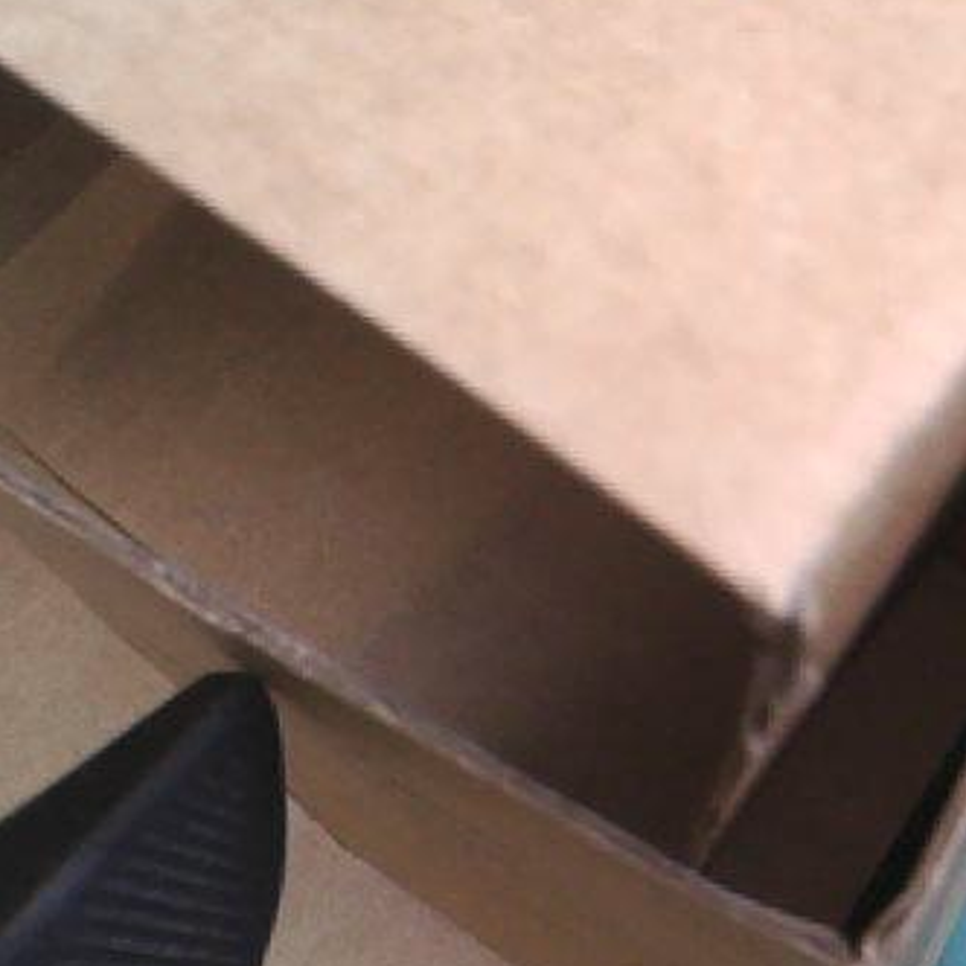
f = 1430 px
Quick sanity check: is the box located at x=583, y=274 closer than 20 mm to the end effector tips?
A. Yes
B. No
B
